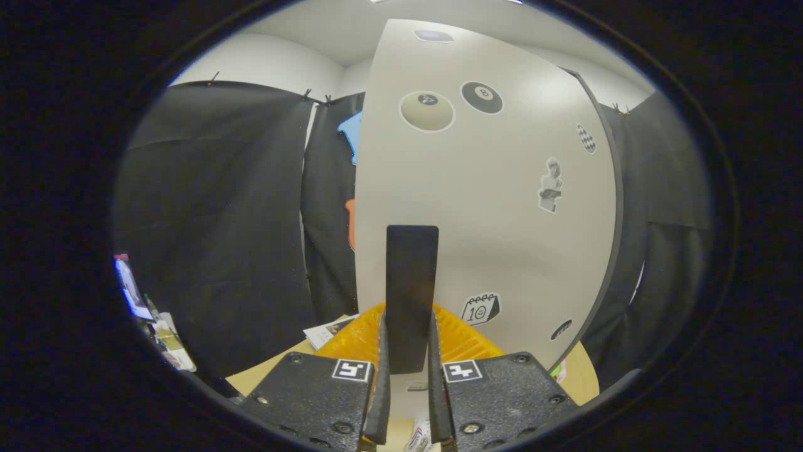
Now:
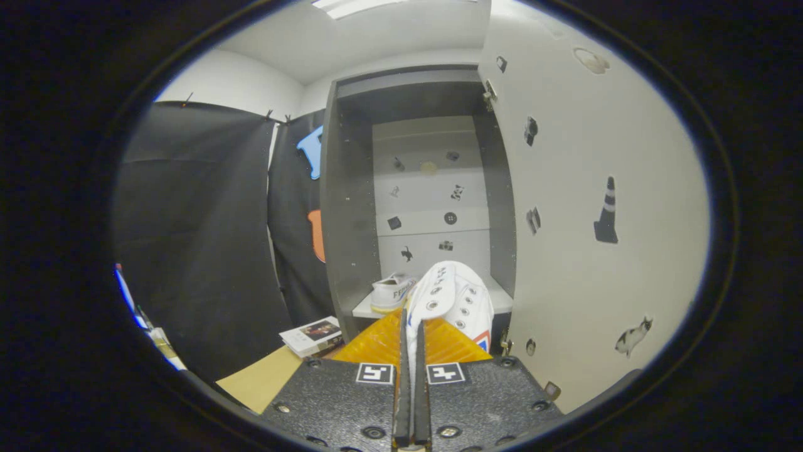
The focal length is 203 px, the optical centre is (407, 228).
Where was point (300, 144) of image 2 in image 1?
[341, 126]
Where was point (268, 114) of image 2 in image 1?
[306, 93]
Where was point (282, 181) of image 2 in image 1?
[319, 165]
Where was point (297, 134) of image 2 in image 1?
[337, 116]
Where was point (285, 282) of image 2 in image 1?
[313, 271]
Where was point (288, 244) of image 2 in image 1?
[321, 232]
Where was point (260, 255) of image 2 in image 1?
[288, 242]
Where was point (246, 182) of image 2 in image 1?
[279, 163]
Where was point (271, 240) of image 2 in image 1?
[303, 227]
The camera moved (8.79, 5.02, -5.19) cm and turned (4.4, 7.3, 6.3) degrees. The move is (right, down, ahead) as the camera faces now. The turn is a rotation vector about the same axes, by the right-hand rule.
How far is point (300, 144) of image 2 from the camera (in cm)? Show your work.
Match in image 1: (341, 126)
Lens distortion: too large to triangulate
Estimated depth ≈ 93.5 cm
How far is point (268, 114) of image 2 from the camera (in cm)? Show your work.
Match in image 1: (306, 93)
Lens distortion: too large to triangulate
Estimated depth ≈ 83.6 cm
